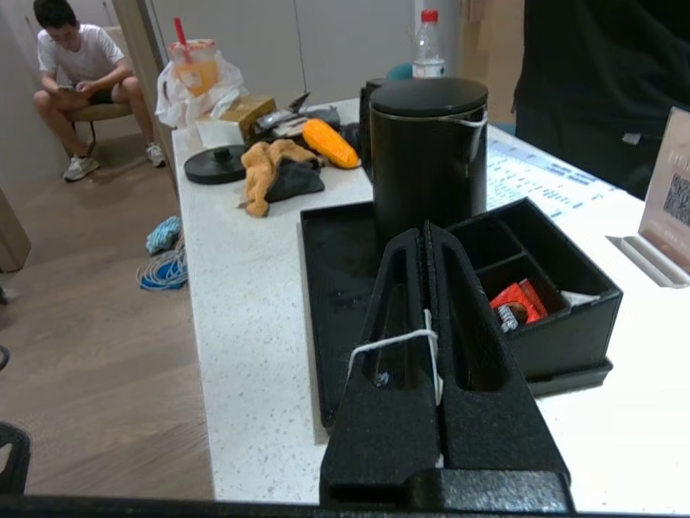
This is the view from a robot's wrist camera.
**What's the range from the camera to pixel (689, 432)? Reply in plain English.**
That's 0.32 meters.

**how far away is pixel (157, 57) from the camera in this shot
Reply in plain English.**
About 1.99 meters.

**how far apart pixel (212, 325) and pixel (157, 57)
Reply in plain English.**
Best guess: 1.85 meters.

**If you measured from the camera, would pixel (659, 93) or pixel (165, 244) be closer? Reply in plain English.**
Pixel (659, 93), it seems.

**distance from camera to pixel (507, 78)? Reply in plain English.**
Roughly 2.34 meters from the viewpoint.

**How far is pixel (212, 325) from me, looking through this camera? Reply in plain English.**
I'd say 0.51 meters.

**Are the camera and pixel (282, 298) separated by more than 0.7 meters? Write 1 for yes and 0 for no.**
0

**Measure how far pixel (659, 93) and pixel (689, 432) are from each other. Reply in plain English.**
Somewhere around 0.60 meters.

